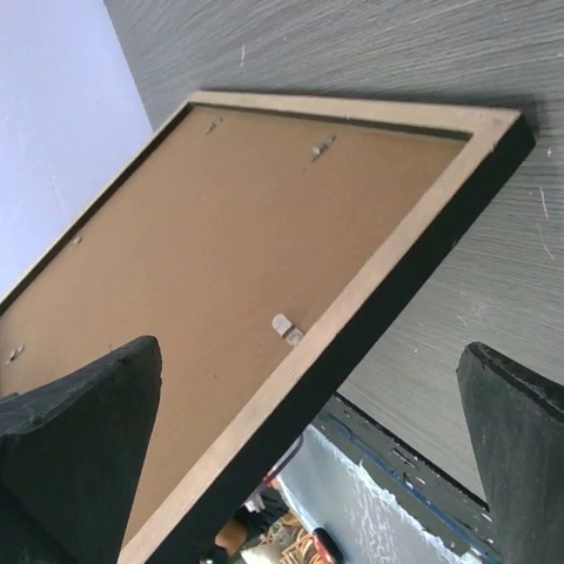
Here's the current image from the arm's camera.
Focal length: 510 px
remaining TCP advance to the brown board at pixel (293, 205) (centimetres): 14.6
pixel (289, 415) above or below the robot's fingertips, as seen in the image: below
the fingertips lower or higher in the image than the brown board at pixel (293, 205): lower
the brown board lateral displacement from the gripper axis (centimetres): 1.2 left
